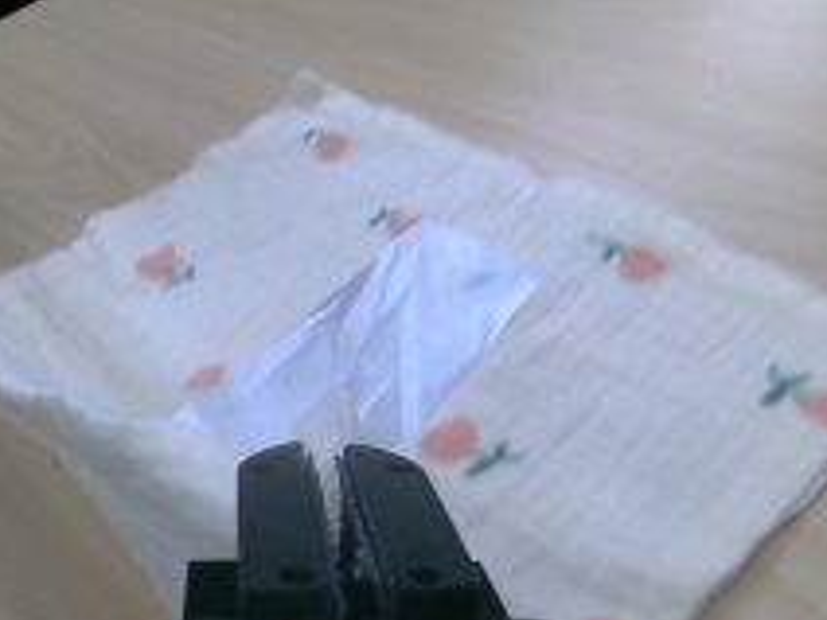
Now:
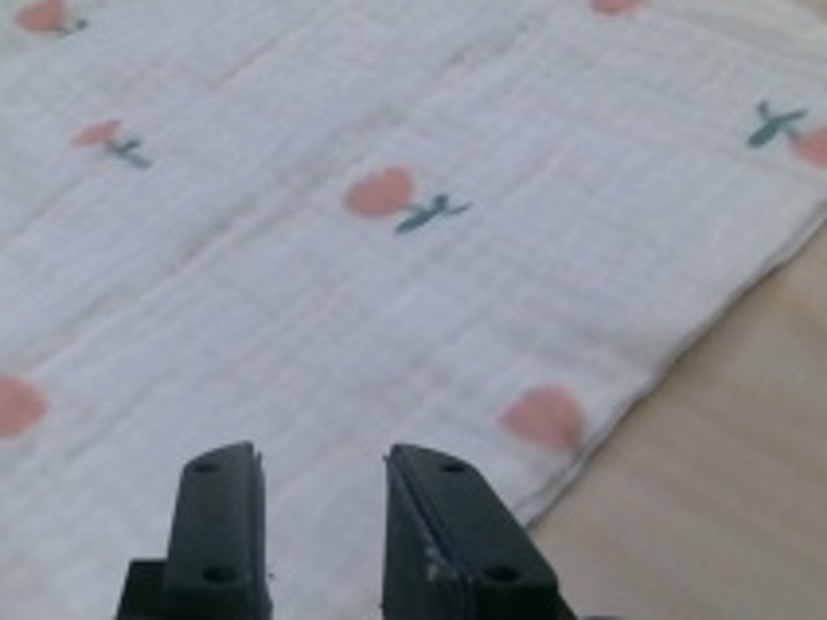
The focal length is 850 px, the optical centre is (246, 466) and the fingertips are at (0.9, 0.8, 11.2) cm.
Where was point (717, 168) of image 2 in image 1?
[736, 426]
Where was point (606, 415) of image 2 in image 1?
out of view
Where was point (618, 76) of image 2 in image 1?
[648, 338]
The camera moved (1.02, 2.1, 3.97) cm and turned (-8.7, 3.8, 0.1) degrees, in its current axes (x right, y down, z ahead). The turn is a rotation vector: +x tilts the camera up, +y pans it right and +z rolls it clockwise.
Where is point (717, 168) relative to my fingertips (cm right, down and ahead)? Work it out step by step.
Same point in image 1: (736, 426)
Lens distortion: small
Corrected for the turn = (736, 426) rotated by (8.7, -3.8, -0.1) degrees = (672, 298)
Shift in y = 298 - 168 = 130 px
Pixels from centre = 298 - 466 = -168 px
Depth = (focal length · move down - pixels from centre · move ahead) / shift = (850 · 2.1 - (-168) · 3.97) / 130 = (1785 - (-666.96)) / 130 = 2451.96 / 130 = 18.9 cm
Right of the camera = (x - centre x) · depth / focal length = (717 - 246) · 18.9 / 850 = 10.5 cm
Down from the camera = (y - centre y) · depth / focal length = (168 - 466) · 18.9 / 850 = -6.6 cm
From the fingertips = (right, down, depth) - fingertips = (10.5, -6.6, 18.9) - (0.9, 0.8, 11.2) = (9.6, -7.4, 7.7) cm
Would the fingertips close on that exact spot? no
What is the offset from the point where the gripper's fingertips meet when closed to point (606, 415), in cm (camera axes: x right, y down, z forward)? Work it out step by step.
Same point in image 1: out of view, so can't triangulate
Depth by eye ≈ 15.9 cm
Right of the camera = (x - centre x) · depth / focal length = (606 - 246) · 15.9 / 850 = 6.7 cm
Down from the camera = (y - centre y) · depth / focal length = (415 - 466) · 15.9 / 850 = -1.0 cm
From the fingertips = (right, down, depth) - fingertips = (6.7, -1.0, 15.9) - (0.9, 0.8, 11.2) = (5.8, -1.8, 4.7) cm
Would the fingertips close on that exact spot? no
